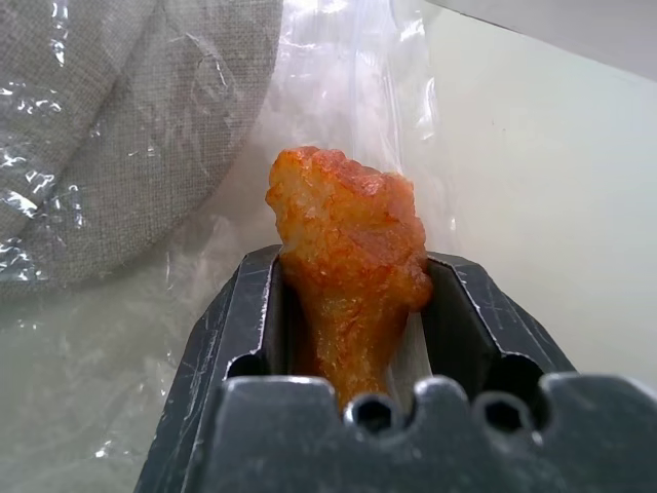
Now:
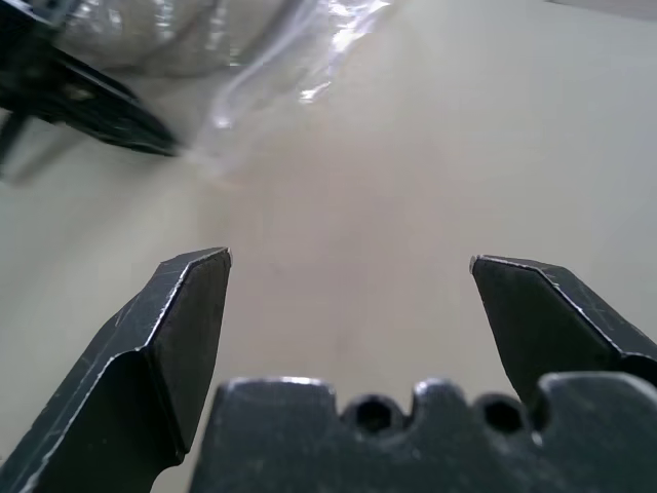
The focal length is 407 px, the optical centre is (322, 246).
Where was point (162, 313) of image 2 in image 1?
on the gripper
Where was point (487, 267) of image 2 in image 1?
on the gripper
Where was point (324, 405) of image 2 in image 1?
on the gripper
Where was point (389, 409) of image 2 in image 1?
on the gripper
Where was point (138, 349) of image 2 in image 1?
on the gripper
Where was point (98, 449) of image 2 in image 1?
on the gripper
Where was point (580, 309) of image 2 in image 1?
on the gripper
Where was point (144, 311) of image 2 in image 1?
on the gripper
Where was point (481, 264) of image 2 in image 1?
on the gripper
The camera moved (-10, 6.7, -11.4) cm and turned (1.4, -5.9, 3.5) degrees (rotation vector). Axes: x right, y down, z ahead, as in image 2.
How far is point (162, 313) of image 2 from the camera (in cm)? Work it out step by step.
Same point in image 1: it moves with the camera, so can't triangulate
Depth by eye ≈ 6.4 cm
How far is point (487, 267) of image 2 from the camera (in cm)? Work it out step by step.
Same point in image 1: it moves with the camera, so can't triangulate
Depth by eye ≈ 9.7 cm
